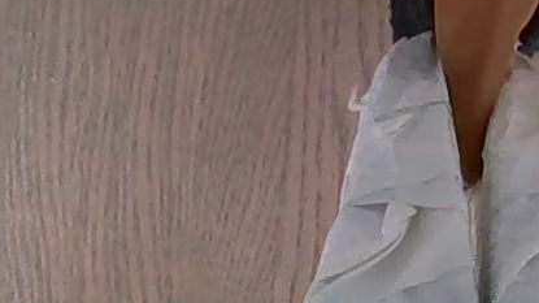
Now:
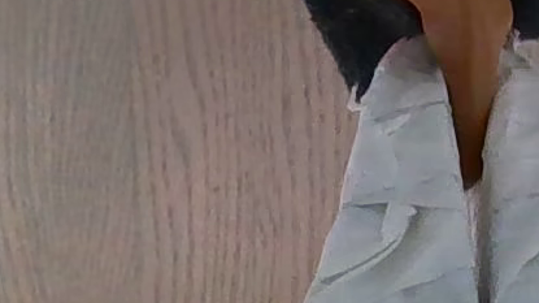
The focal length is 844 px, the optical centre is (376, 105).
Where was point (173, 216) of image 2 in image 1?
[320, 204]
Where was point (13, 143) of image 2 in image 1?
[159, 107]
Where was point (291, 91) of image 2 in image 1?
hidden
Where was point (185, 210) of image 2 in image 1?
[334, 198]
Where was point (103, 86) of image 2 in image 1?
[263, 50]
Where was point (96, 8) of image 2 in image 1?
out of view
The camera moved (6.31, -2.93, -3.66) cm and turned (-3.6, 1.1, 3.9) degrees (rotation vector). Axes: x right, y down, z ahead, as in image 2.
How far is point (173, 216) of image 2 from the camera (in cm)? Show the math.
Match in image 1: (320, 204)
Lens distortion: small
With the camera's turn undone = (320, 204) rotated by (3.6, -1.1, -3.9) degrees = (309, 155)
Shift in x = 309 - 173 = 136 px
Pixels from centre = 309 - 376 = -67 px
Depth = (focal length * move right - pixels from centre * move ahead) / shift = (844 * 6.31 - (-67) * (-3.66)) / 136 = (5325.64 - 245.22) / 136 = 5080.42 / 136 = 37.4 cm
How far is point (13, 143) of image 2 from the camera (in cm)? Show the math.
Match in image 1: (159, 107)
Lens distortion: small
With the camera's turn undone = (159, 107) rotated by (3.6, -1.1, -3.9) degrees = (140, 69)
Shift in x = 140 - 13 = 127 px
Pixels from centre = 140 - 376 = -236 px
Depth = (focal length * move right - pixels from centre * move ahead) / shift = (844 * 6.31 - (-236) * (-3.66)) / 127 = (5325.64 - 863.76) / 127 = 4461.88 / 127 = 35.1 cm
